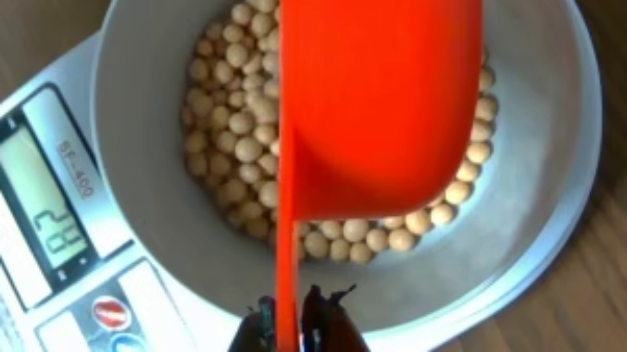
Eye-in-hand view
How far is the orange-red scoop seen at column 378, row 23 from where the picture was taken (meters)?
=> approx. 0.093 m
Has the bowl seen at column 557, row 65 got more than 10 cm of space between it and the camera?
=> yes
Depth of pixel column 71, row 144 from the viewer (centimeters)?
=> approx. 23.9 cm
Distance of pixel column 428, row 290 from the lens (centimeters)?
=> approx. 16.8 cm
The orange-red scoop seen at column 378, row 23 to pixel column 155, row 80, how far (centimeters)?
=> approx. 11.2 cm
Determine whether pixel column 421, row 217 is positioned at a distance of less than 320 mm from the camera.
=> yes
